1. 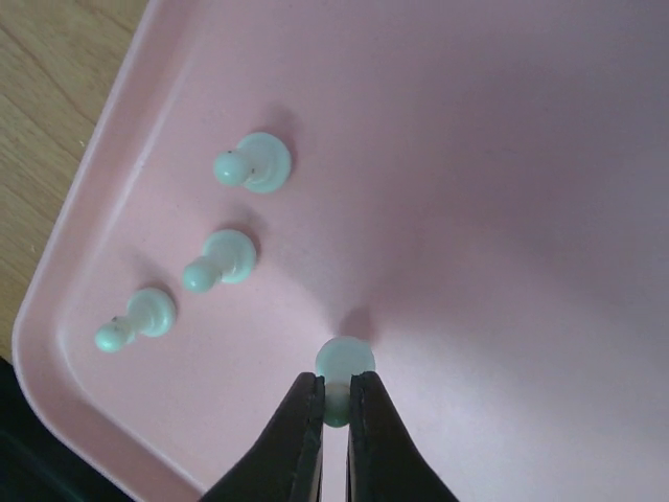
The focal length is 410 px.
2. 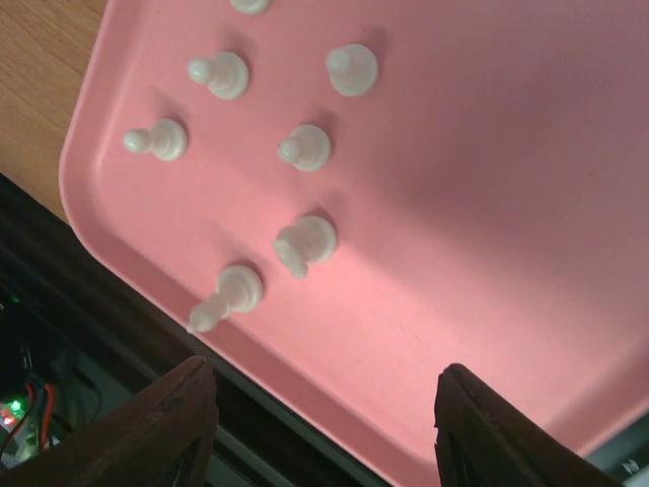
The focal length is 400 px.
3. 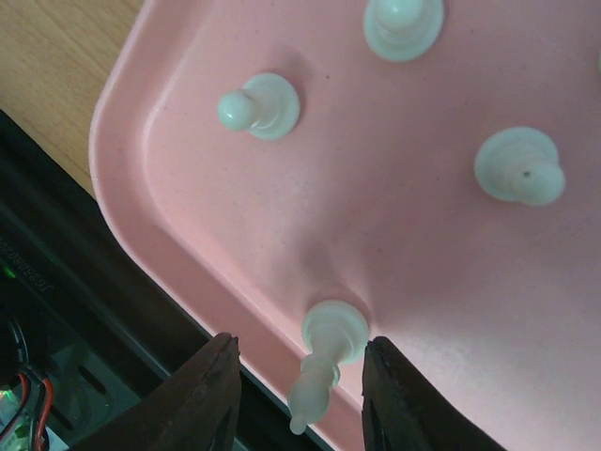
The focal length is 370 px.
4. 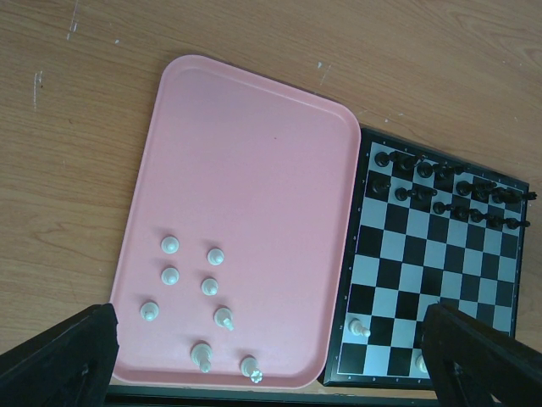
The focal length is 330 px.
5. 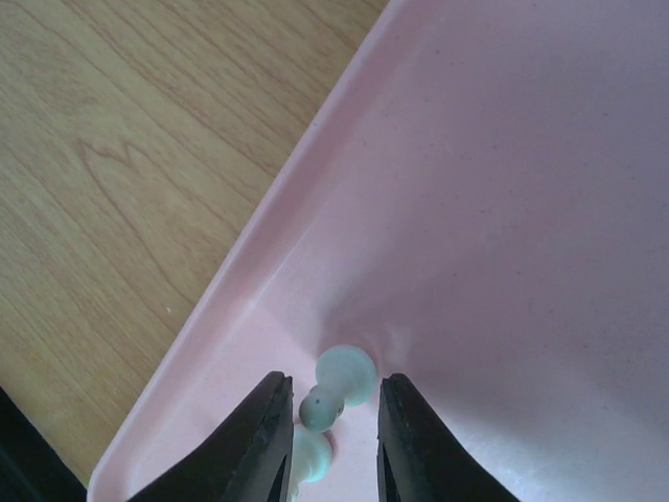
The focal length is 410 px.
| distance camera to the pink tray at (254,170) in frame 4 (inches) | 13.4 |
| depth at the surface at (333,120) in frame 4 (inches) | 14.7 |
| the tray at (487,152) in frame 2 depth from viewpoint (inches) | 4.9 |
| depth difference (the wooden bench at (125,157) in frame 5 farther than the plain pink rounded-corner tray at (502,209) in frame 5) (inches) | 1.6 |
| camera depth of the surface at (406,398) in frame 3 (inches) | 2.4 |
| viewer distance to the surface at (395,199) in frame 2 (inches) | 5.4 |
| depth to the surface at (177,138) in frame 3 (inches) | 4.1 |
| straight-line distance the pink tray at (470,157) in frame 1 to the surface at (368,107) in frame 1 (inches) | 1.1 |
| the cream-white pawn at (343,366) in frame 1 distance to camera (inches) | 4.3 |
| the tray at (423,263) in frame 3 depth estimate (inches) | 3.7 |
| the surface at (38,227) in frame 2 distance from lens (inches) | 8.0 |
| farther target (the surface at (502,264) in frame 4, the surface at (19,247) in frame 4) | surface at (502,264) in frame 4 |
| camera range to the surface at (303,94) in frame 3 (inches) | 3.5 |
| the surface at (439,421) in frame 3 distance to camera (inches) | 2.2 |
